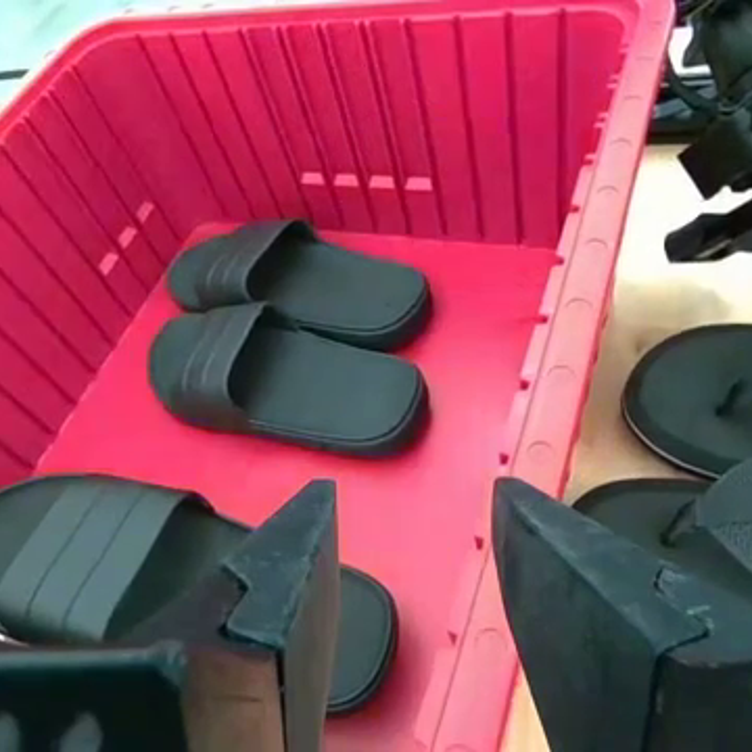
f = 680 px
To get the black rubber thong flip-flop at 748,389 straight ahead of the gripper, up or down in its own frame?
down
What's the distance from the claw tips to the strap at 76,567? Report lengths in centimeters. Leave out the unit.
29.3
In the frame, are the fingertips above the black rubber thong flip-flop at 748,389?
no
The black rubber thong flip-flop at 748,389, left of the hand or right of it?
right
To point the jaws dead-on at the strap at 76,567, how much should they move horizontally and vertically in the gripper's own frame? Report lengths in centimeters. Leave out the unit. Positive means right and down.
-15.4, 15.3
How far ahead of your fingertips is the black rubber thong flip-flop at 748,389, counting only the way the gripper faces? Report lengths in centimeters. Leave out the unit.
28.4
